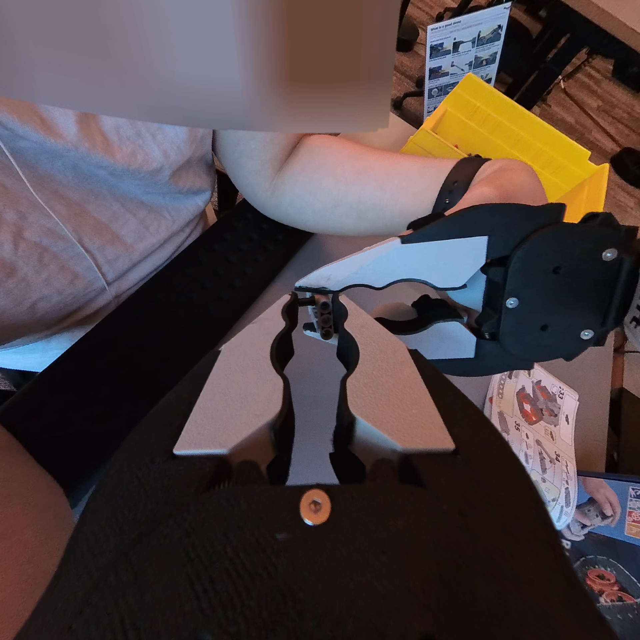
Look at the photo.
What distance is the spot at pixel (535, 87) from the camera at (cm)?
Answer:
The spot at pixel (535, 87) appears at a camera distance of 115.3 centimeters.
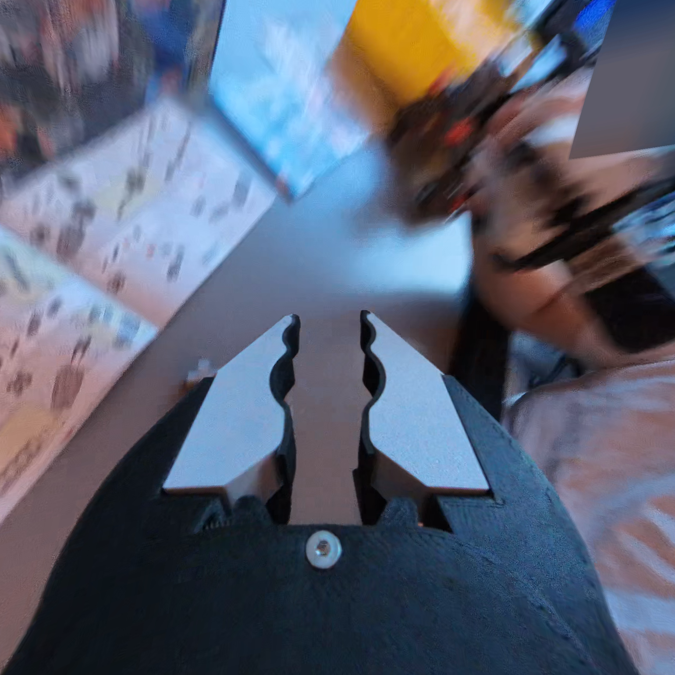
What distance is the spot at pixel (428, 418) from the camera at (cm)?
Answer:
The spot at pixel (428, 418) appears at a camera distance of 7.9 centimeters.
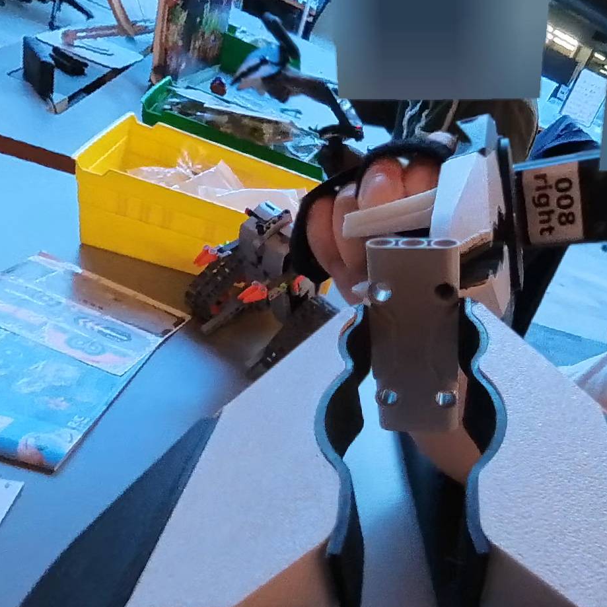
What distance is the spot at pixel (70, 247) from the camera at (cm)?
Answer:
The spot at pixel (70, 247) appears at a camera distance of 67.6 centimeters.
